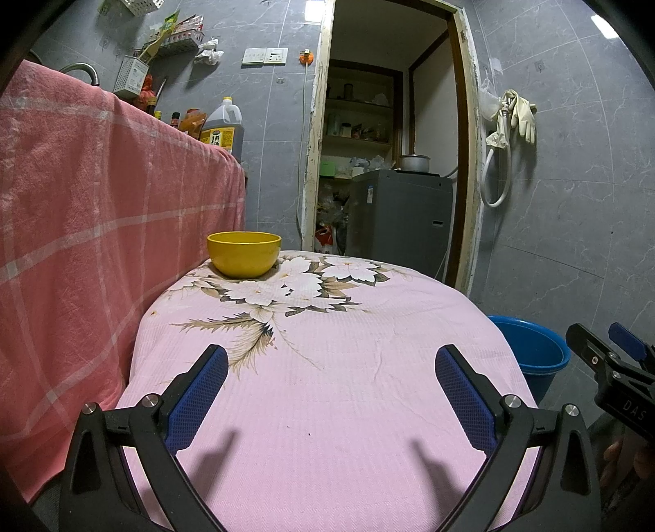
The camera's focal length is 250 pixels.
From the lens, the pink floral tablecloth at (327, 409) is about 6 inches away.
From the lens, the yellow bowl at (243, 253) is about 15 inches away.
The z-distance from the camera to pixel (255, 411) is 6 inches.
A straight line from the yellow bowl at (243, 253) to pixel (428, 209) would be 47 inches long.
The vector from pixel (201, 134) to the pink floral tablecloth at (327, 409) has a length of 31 inches.
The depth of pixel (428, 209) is 51 inches.
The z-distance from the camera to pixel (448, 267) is 44 inches.
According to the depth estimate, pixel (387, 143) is 77 inches from the camera.
